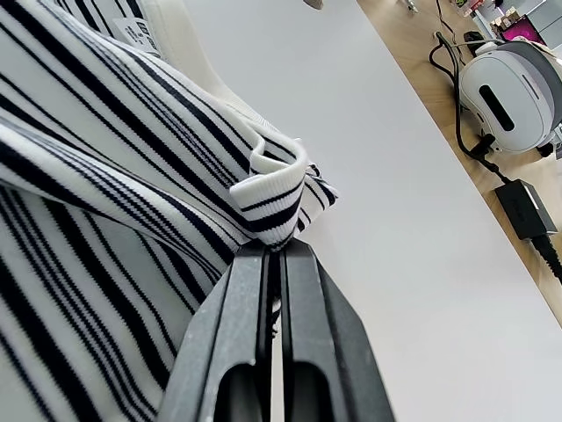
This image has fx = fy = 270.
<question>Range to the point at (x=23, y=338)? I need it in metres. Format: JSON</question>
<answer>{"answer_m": 0.075}</answer>
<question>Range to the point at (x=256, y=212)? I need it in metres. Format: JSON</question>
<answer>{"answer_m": 0.085}</answer>
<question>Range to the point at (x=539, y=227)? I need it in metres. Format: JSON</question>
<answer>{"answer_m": 0.339}</answer>
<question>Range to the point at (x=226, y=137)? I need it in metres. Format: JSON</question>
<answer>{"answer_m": 0.114}</answer>
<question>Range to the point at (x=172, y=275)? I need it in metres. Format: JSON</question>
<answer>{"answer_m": 0.094}</answer>
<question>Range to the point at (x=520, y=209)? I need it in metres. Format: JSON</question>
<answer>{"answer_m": 0.352}</answer>
